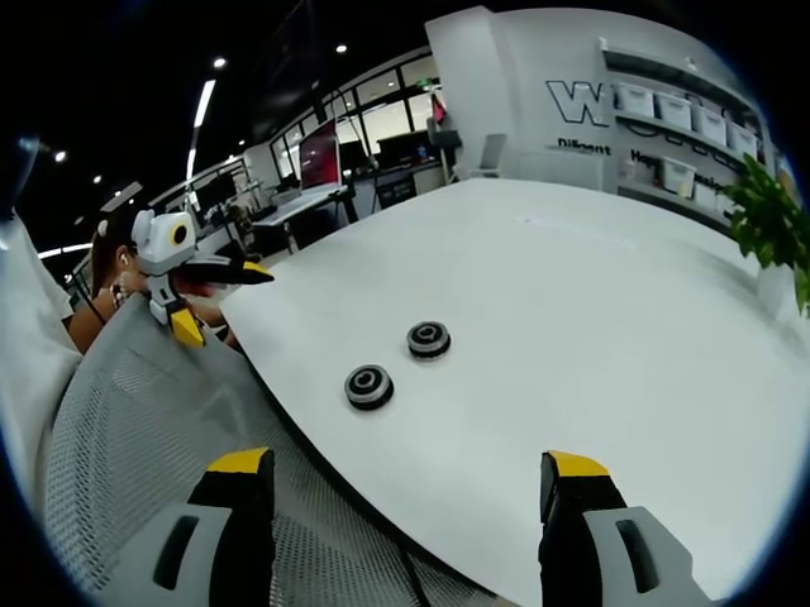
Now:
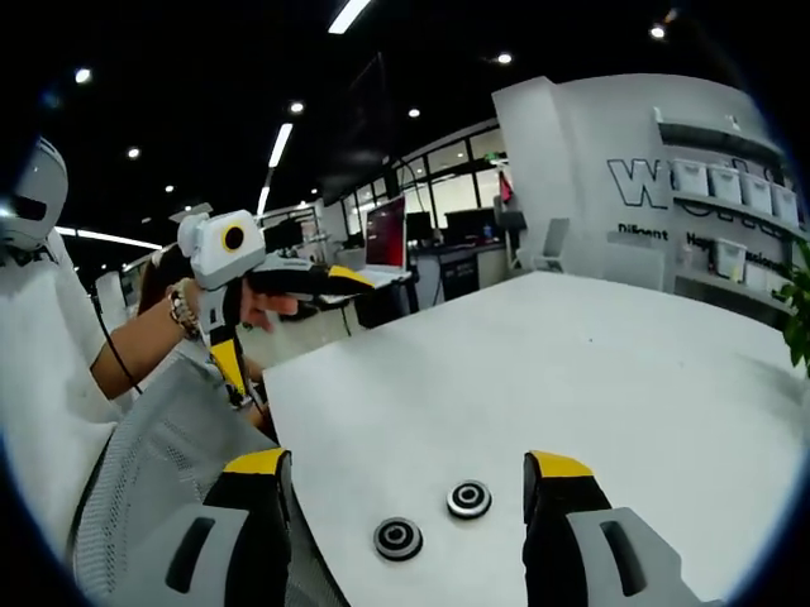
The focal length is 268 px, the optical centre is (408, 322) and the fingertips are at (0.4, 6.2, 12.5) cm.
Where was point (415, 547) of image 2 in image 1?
[386, 390]
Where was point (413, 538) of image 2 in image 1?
[382, 380]
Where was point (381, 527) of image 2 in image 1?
[351, 377]
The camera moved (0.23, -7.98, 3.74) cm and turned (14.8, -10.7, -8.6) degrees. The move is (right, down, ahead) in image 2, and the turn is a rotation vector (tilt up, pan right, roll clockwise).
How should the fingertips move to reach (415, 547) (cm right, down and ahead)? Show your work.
Match in image 1: (386, 390)
Lens distortion: too large to triangulate
Estimated depth ≈ 17.0 cm
Right of the camera ≈ 0.7 cm
Down from the camera ≈ 19.4 cm
From the fingertips = (right, down, depth) - fingertips = (0.7, 19.4, 17.0) - (0.4, 6.2, 12.5) = (0.3, 13.2, 4.5) cm
Between the fingers? no
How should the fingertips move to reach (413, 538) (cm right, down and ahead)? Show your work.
Match in image 1: (382, 380)
Lens distortion: too large to triangulate
Estimated depth ≈ 17.8 cm
Right of the camera ≈ 0.4 cm
Down from the camera ≈ 18.8 cm
From the fingertips = (right, down, depth) - fingertips = (0.4, 18.8, 17.8) - (0.4, 6.2, 12.5) = (0.0, 12.6, 5.3) cm
Between the fingers? no
